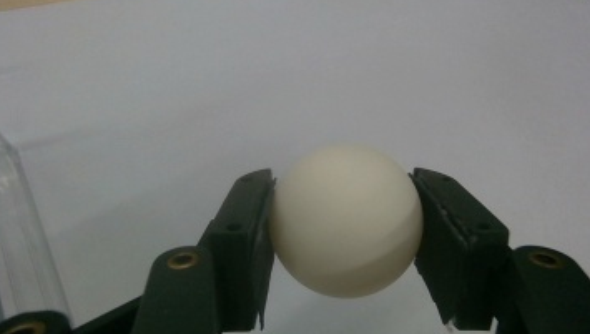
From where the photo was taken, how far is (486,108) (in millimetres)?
285

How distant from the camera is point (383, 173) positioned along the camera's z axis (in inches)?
2.92

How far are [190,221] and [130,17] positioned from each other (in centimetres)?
17.6

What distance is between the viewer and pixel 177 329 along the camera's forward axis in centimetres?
5.3

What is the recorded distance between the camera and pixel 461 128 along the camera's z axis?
0.880 feet

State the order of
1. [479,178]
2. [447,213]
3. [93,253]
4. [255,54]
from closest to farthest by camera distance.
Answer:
[447,213], [93,253], [479,178], [255,54]

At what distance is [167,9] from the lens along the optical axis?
0.948ft

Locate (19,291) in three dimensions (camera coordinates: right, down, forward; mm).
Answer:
(-126, 57, 167)

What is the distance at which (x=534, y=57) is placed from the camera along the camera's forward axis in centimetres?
33.6

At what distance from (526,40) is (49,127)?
40.9cm

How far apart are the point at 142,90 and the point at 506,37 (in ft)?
1.093

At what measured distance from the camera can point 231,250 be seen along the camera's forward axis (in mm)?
72

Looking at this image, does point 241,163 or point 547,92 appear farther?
point 547,92

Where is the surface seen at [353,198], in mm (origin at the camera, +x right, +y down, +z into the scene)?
(11, 6, 70)

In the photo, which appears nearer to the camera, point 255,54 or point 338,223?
point 338,223

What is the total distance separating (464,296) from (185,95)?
0.219m

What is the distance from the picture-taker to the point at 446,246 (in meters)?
0.069

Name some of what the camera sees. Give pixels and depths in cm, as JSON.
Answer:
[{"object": "white ball", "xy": [346, 226], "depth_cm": 7.0}]
